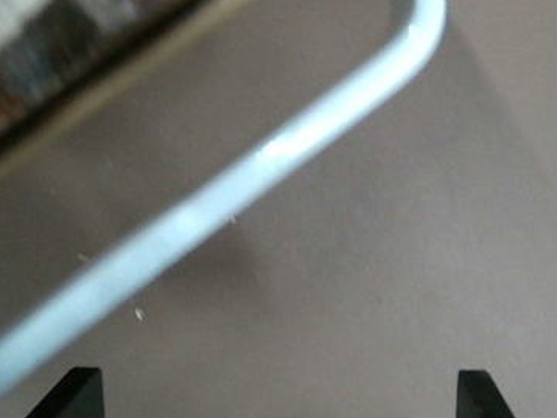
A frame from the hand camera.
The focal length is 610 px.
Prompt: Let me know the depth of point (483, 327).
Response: 27.9 cm

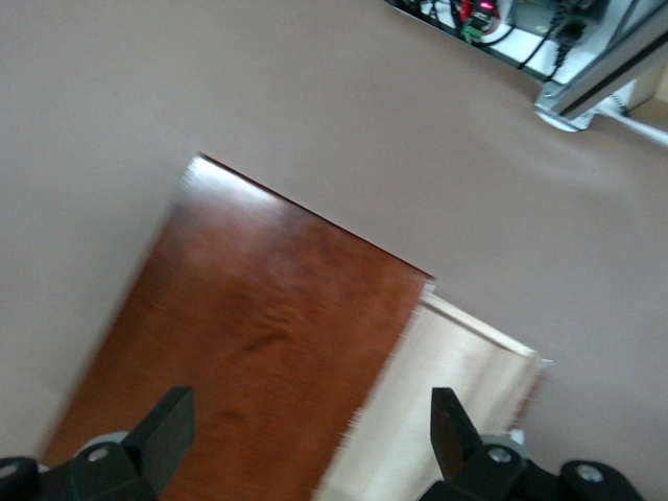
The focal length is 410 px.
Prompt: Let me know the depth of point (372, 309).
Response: 38.1 cm

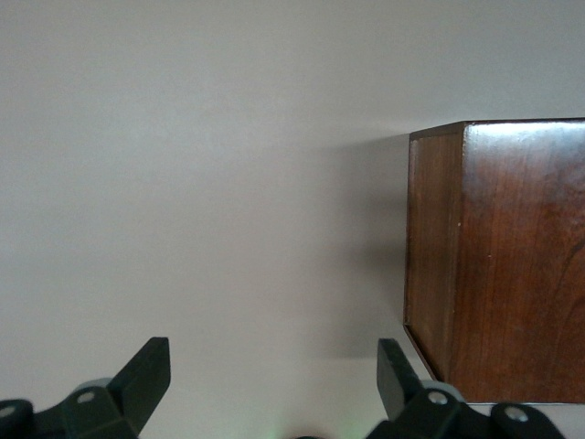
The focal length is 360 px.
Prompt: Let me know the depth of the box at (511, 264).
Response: 40.2 cm

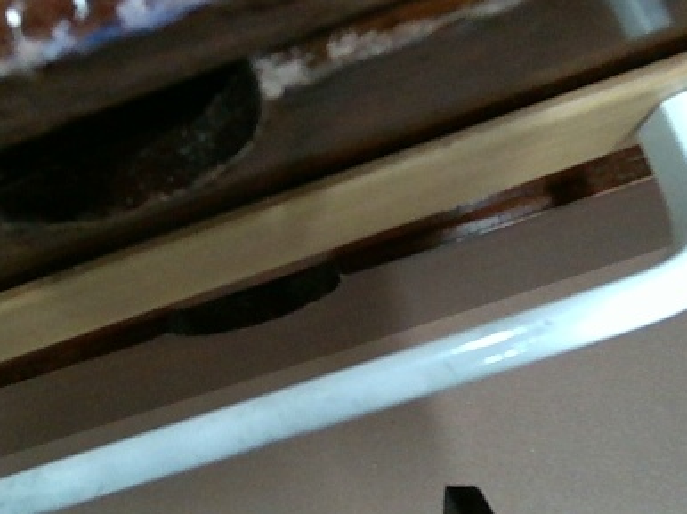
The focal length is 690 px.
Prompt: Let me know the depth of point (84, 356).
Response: 15.9 cm

